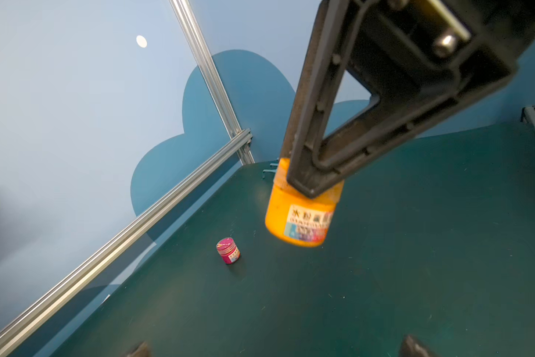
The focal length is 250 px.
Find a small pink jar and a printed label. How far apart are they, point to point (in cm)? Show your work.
Small pink jar: pixel (228, 250), depth ~ 43.0 cm
Printed label: pixel (308, 222), depth ~ 9.6 cm
Offset across the image ~ 11.5 cm
Depth offset = 43.0 - 9.6 = 33.4 cm
Straight-line distance = sqrt(offset across the image**2 + depth offset**2) = sqrt(11.5**2 + 33.4**2) = 35.3 cm
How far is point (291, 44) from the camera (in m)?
0.581
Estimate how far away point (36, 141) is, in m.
0.424
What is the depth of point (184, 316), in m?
0.378
